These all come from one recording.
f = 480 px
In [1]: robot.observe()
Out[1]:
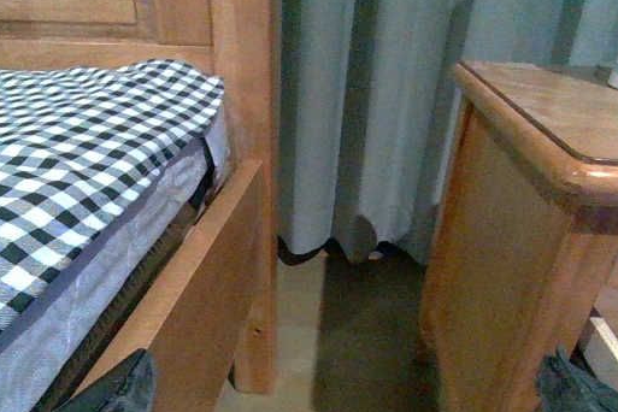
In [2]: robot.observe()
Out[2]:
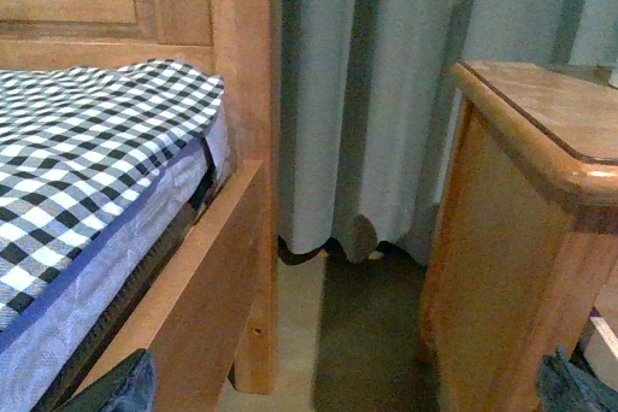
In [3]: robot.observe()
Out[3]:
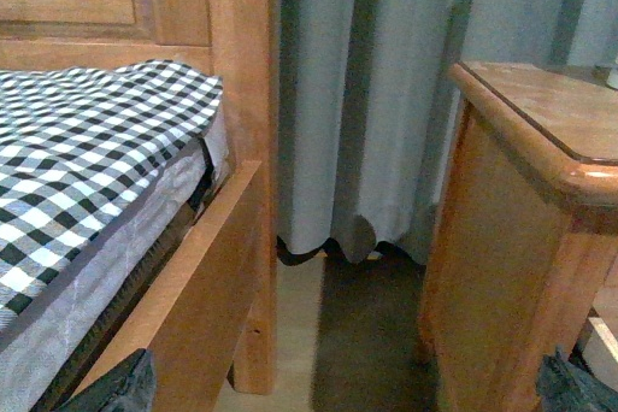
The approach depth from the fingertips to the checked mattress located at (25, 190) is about 15 cm.
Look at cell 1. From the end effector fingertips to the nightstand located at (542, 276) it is 31 cm.
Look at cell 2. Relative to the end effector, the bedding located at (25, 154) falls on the left.
